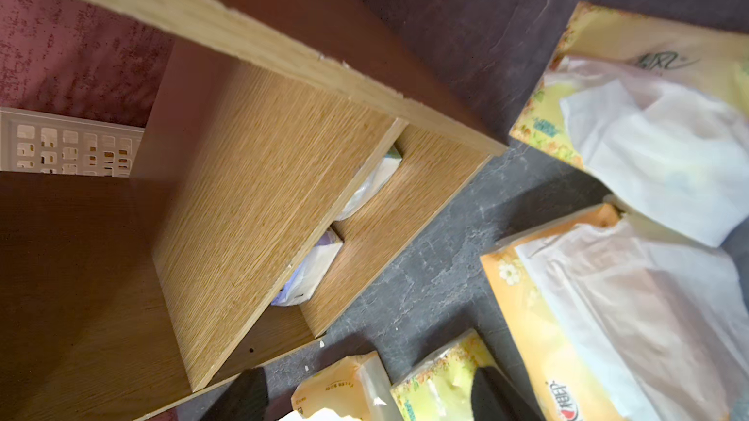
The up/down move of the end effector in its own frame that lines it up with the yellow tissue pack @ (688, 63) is 7.2cm up.
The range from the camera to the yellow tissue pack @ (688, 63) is 17.5cm.
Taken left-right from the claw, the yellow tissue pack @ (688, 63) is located 17.3cm right.
